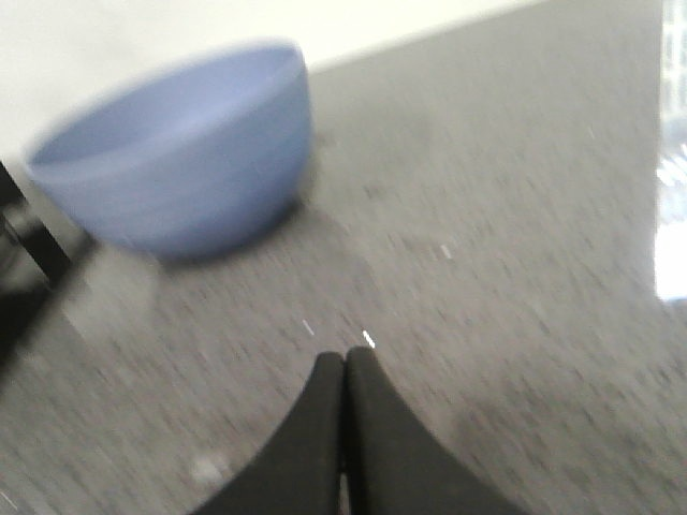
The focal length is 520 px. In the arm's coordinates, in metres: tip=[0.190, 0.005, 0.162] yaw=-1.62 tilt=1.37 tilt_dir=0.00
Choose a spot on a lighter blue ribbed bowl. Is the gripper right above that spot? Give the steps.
Lighter blue ribbed bowl: pixel (184, 160)
Spot straight below the gripper: (402, 509)
Error right in the picture ≈ -0.059 m
Error up in the picture ≈ 0.117 m
Picture right, in the arm's axes = (cos(yaw), sin(yaw)) = (cos(-1.62), sin(-1.62)) = (-0.049, -0.999)
Picture up, in the arm's axes = (-sin(yaw), cos(yaw)) = (0.999, -0.049)
Move = error right × picture right + error up × picture up = -0.059 × (-0.049, -0.999) + 0.117 × (0.999, -0.049) = (0.120, 0.053) m
New position = tip + move = (0.190, 0.005) + (0.120, 0.053) = (0.310, 0.058) m
Length of the move = √(0.120² + 0.053²) = 0.131 m
Lined up (within 0.02 m)? 0.131 ≥ 0.02, so no
